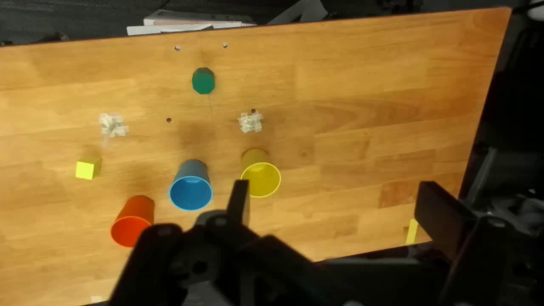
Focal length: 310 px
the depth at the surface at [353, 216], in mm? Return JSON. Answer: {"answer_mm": 785}
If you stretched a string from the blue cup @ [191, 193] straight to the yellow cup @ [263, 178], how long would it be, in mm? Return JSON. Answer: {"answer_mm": 147}
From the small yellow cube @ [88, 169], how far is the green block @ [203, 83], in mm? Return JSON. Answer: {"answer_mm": 270}
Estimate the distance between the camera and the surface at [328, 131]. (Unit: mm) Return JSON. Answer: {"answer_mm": 660}
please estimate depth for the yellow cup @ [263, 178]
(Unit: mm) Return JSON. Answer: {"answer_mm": 633}
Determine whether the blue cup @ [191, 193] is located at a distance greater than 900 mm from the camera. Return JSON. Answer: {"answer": false}
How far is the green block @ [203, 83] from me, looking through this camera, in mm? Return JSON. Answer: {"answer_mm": 528}
